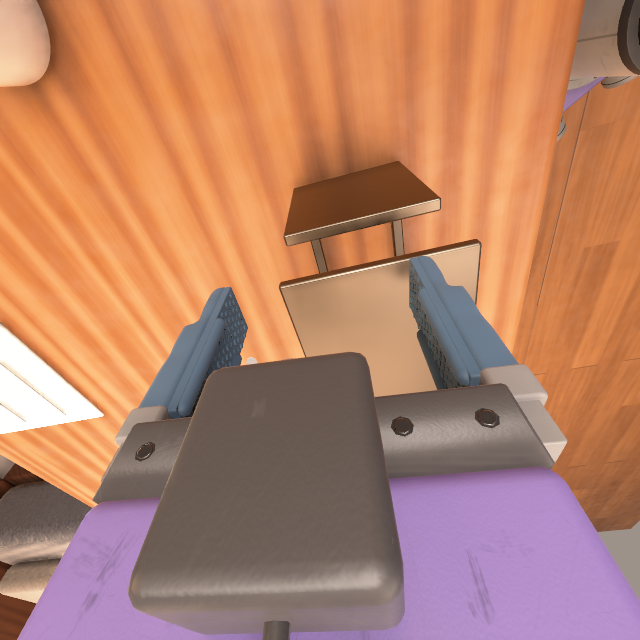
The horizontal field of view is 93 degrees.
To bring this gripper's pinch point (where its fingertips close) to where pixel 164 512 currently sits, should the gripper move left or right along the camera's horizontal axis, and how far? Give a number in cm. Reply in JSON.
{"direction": "left", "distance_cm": 2.1}

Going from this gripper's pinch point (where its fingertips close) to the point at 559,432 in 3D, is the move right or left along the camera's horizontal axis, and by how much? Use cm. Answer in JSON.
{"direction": "right", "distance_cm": 5.4}

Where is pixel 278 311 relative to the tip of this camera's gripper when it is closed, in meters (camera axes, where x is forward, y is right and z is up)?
(0.292, -0.063, 0.000)

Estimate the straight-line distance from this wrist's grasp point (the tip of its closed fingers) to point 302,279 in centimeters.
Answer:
2.0

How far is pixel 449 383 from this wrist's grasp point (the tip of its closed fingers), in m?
0.077

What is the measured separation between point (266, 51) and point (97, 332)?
443mm

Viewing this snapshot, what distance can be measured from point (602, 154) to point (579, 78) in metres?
0.658

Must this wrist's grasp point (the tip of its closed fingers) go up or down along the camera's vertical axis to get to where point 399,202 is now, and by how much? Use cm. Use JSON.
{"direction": "up", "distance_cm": 7.6}

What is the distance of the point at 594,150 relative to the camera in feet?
3.283

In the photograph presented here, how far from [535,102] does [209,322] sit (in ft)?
1.237

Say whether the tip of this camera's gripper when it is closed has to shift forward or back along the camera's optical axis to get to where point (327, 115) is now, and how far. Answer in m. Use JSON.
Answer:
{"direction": "forward", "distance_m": 0.145}

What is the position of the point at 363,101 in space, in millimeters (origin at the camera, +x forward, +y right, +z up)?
(296, 43, 214)

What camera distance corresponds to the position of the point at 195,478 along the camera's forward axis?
0.137 ft

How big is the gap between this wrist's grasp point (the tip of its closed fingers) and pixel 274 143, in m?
0.240

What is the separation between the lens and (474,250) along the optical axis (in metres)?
0.159

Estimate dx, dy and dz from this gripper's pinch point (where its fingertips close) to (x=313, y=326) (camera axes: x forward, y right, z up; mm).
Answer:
(32, -5, -17)

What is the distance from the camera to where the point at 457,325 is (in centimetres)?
10.1

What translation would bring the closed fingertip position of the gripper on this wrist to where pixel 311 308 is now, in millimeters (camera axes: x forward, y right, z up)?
(23, -6, -6)

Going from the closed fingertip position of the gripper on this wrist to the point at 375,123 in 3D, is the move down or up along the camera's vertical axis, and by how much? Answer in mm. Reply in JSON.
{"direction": "up", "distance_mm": 187}

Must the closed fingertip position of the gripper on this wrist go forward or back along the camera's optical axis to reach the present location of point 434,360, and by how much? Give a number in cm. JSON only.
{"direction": "back", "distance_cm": 3.7}
